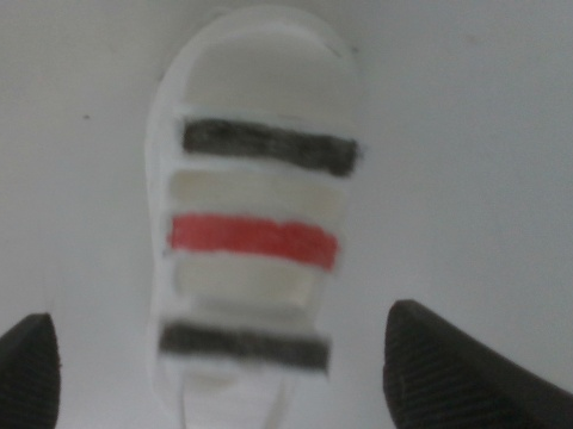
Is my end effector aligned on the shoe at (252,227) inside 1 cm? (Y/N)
N
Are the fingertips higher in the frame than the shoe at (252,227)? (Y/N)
N.
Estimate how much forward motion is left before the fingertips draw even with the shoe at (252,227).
1.3 cm more.
